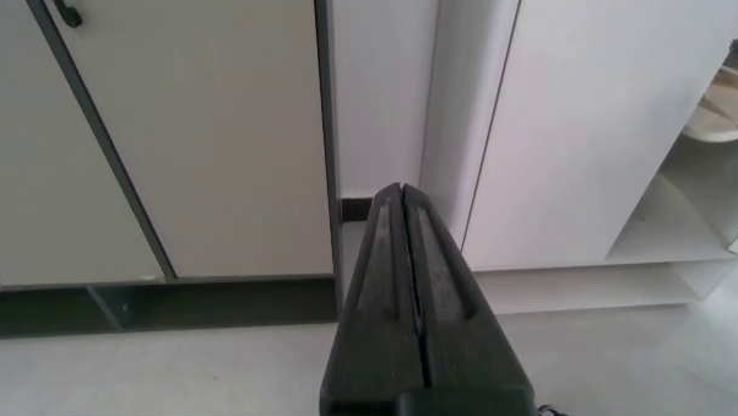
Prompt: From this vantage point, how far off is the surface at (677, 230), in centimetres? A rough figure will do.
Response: The range from the camera to the surface at (677, 230) is 70 cm.

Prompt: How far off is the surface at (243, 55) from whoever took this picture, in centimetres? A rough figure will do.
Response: The surface at (243, 55) appears at a camera distance of 40 cm.

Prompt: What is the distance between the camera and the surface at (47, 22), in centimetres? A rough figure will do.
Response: The surface at (47, 22) has a depth from the camera of 37 cm.

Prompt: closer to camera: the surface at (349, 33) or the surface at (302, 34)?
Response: From the camera's viewpoint, the closer of the surface at (349, 33) and the surface at (302, 34) is the surface at (302, 34).

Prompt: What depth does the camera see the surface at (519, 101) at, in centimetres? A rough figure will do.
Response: From the viewpoint of this photo, the surface at (519, 101) is 45 cm away.

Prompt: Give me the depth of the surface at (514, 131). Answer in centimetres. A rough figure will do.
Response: From the lens, the surface at (514, 131) is about 47 cm away.

